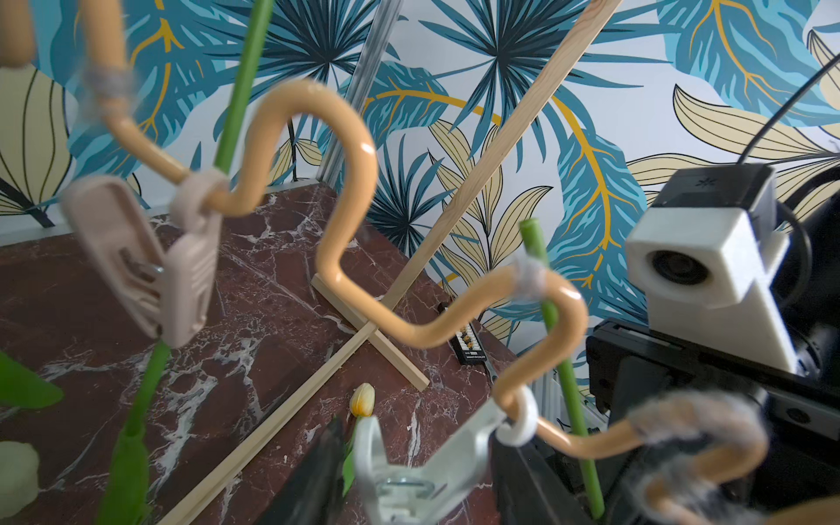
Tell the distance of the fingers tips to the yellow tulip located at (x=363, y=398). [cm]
I'd put it at 35.8 centimeters.
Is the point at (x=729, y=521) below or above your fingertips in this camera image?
In the camera image, the point at (x=729, y=521) is below the fingertips.
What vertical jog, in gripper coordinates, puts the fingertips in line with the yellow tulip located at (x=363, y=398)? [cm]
Move 26.3 centimeters down.
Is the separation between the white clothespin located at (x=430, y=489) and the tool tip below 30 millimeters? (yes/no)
Yes.
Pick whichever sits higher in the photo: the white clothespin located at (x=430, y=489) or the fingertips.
In the photo, the fingertips appear higher than the white clothespin located at (x=430, y=489).
